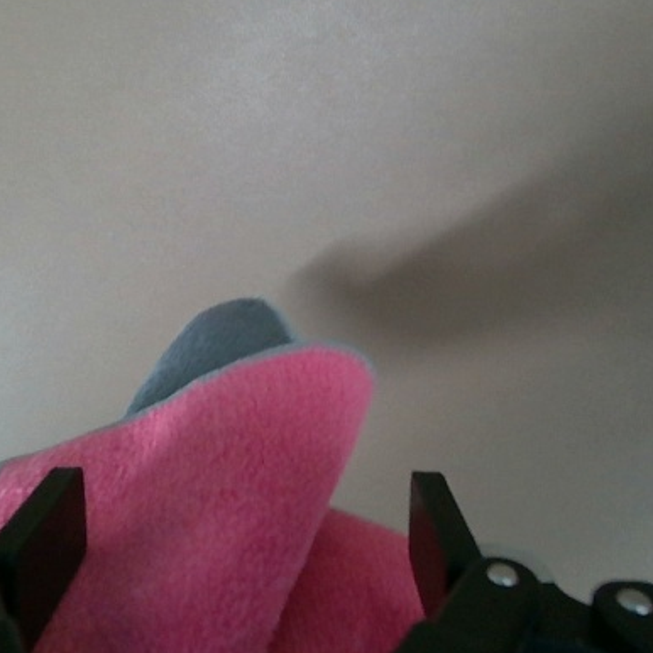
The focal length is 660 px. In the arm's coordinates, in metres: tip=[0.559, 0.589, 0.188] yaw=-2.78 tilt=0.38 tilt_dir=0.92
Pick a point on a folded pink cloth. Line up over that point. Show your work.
Folded pink cloth: pixel (208, 506)
Where the gripper would land: (251, 493)
Error right in the picture ≈ -0.003 m
Error up in the picture ≈ 0.009 m
Picture right, in the arm's axes = (cos(yaw), sin(yaw)) = (cos(-2.78), sin(-2.78)) = (-0.935, -0.354)
Picture up, in the arm's axes = (-sin(yaw), cos(yaw)) = (0.354, -0.935)
Move = error right × picture right + error up × picture up = -0.003 × (-0.935, -0.354) + 0.009 × (0.354, -0.935) = (0.006, -0.007) m
New position = tip + move = (0.559, 0.589) + (0.006, -0.007) = (0.565, 0.582) m
Length of the move = √(0.006² + (-0.007)²) = 0.009 m
Lined up before the move (within 0.02 m)? 0.009 < 0.02, so yes
